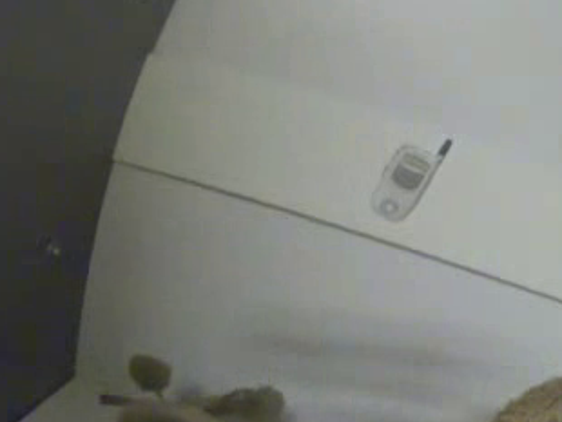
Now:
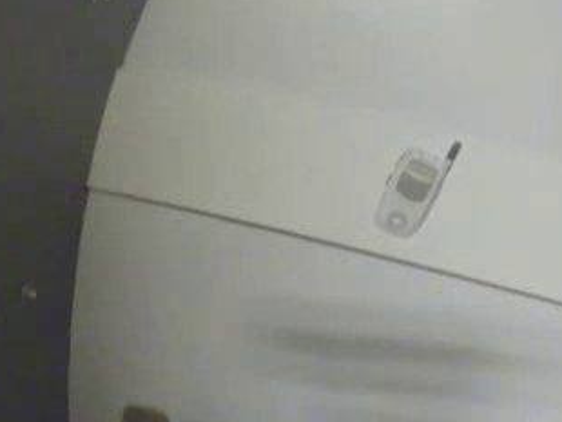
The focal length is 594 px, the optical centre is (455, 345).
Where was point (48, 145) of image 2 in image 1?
[81, 122]
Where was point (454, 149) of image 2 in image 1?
[445, 146]
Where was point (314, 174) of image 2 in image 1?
[318, 162]
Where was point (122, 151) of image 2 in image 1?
[146, 129]
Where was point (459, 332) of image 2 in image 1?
[439, 313]
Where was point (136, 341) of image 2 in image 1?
[144, 304]
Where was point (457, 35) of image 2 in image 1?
[459, 42]
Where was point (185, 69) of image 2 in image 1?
[209, 60]
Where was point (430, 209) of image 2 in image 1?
[420, 198]
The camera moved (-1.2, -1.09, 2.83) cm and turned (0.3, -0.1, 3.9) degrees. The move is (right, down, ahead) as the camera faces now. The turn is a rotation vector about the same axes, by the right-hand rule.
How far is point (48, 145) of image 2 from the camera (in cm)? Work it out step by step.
Match in image 1: (81, 122)
Lens distortion: too large to triangulate
Depth ≈ 19.9 cm
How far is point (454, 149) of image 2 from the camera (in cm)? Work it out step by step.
Match in image 1: (445, 146)
Lens distortion: too large to triangulate
Depth ≈ 28.7 cm
